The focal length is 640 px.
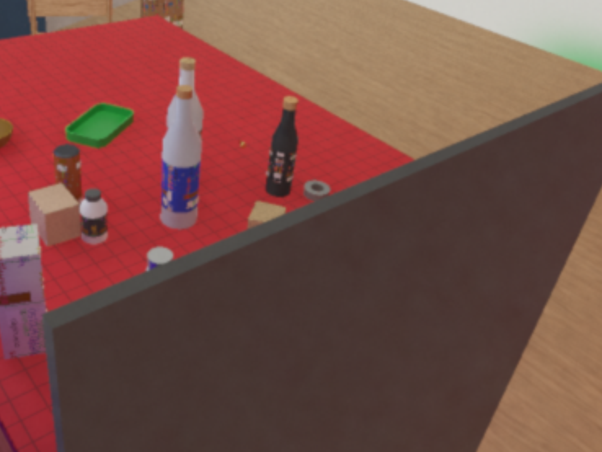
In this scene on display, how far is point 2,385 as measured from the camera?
933 mm

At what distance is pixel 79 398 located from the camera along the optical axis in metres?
0.571

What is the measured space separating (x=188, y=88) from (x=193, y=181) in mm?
192

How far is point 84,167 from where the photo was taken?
1.436 metres

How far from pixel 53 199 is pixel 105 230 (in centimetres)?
11.7

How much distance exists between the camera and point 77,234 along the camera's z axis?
122.8 centimetres

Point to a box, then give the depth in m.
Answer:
(18,289), 0.902 m

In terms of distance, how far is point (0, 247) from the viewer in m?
0.876

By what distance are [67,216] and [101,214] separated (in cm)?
6.6

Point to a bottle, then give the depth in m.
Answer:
(93, 217), 1.188 m

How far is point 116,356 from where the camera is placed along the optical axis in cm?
57.7

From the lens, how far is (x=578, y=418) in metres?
2.216

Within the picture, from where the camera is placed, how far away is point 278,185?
143.1cm

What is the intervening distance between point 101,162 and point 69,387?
3.258 feet

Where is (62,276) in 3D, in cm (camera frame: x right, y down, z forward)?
(-43.8, 9.4, 113.8)

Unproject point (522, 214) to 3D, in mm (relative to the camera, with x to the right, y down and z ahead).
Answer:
(374, -22, 1133)
